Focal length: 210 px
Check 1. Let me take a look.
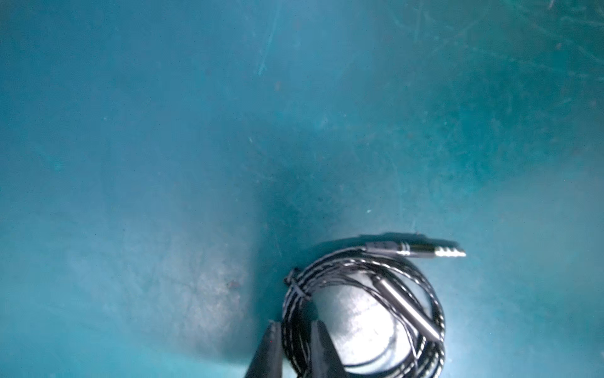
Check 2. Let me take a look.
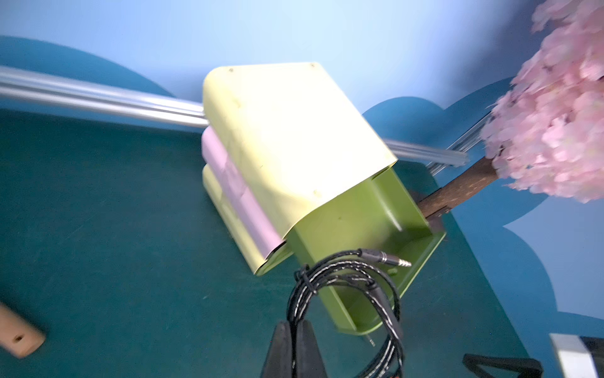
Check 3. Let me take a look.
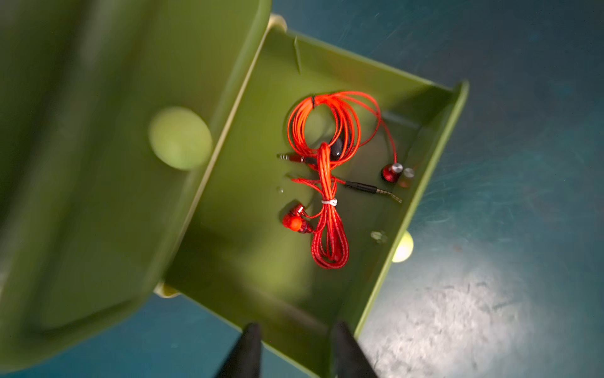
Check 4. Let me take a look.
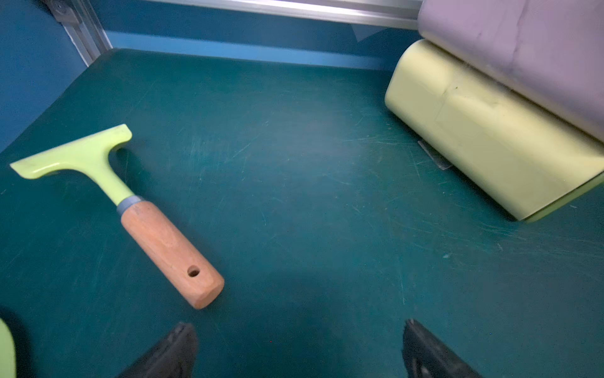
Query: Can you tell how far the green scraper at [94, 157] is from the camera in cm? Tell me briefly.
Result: I'd say 16.7 cm.
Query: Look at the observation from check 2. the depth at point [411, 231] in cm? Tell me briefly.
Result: Point [411, 231] sits about 32.1 cm away.
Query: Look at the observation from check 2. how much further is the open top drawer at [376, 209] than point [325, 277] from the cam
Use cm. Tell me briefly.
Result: Close to 22.2 cm.
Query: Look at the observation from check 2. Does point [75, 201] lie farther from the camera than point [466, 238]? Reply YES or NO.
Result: NO
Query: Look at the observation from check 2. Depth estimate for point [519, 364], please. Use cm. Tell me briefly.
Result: 27.2 cm, roughly.
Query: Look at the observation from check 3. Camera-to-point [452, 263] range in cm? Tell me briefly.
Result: The depth is 17.3 cm.
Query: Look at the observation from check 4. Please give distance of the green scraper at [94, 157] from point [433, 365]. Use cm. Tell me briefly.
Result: roughly 24.3 cm
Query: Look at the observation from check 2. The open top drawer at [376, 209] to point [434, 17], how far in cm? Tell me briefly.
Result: They're about 36.1 cm apart.
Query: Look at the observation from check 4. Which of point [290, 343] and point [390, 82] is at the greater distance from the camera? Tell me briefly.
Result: point [390, 82]
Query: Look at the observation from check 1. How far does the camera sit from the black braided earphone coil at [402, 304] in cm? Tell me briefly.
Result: Looks like 8.7 cm.
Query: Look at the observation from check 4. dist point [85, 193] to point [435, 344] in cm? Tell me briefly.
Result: They're about 25.2 cm apart.
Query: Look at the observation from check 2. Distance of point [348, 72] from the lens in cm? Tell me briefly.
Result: Somewhere near 44.3 cm.
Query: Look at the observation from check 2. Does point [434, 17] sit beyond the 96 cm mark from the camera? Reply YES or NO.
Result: NO
